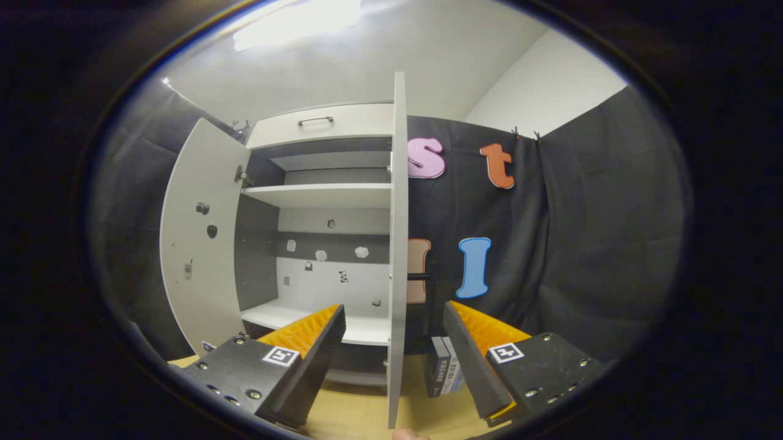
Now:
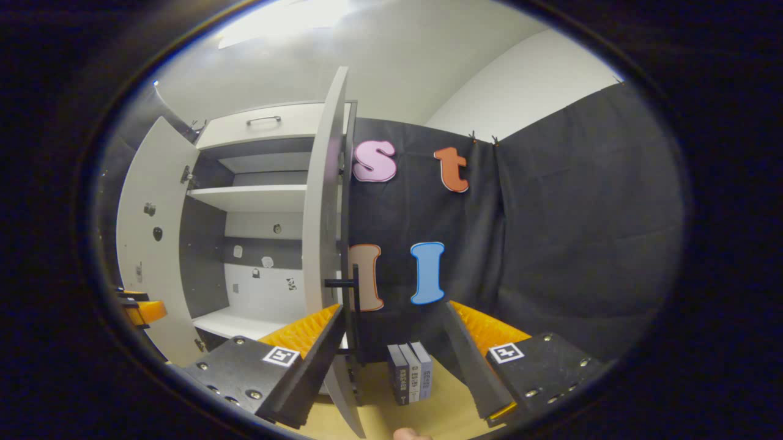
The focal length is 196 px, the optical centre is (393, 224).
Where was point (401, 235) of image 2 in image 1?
[450, 230]
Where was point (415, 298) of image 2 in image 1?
[460, 292]
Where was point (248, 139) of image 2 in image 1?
[301, 139]
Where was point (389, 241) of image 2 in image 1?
[439, 236]
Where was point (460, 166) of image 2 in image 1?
[506, 162]
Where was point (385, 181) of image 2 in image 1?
[435, 178]
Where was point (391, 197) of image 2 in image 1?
[440, 193]
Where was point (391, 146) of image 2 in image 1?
[438, 143]
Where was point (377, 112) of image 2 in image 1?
[419, 109]
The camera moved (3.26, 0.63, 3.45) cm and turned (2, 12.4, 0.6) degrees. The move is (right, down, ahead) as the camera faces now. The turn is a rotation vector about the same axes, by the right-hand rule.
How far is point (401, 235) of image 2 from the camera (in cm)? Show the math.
In image 1: (450, 230)
Lens distortion: small
Without the rotation = (450, 230) rotated by (-2, -12.4, -0.6) degrees = (406, 236)
Parallax in x = 406 − 401 = 5 px, too small to triangulate
Depth ≈ 76.4 cm
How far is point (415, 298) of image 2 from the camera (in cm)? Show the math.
In image 1: (460, 292)
Lens distortion: too large to triangulate
Depth ≈ 74.0 cm
